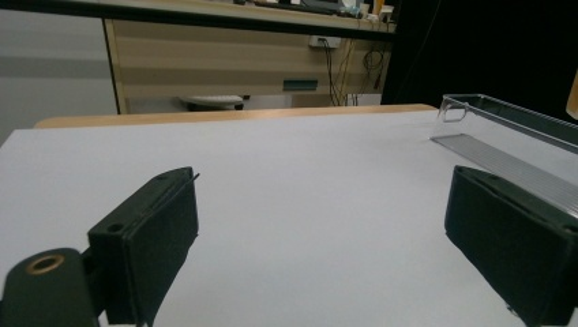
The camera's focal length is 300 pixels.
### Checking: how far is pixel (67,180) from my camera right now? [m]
Roughly 0.276 m from the viewpoint.

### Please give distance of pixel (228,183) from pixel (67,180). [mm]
Straight line: 149 mm.

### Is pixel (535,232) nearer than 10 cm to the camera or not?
Yes.

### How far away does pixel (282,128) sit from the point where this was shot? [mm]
Close to 451 mm.

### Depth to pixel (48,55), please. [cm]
Pixel (48,55) sits about 111.7 cm away.

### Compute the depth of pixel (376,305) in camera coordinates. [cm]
Around 19.8 cm.

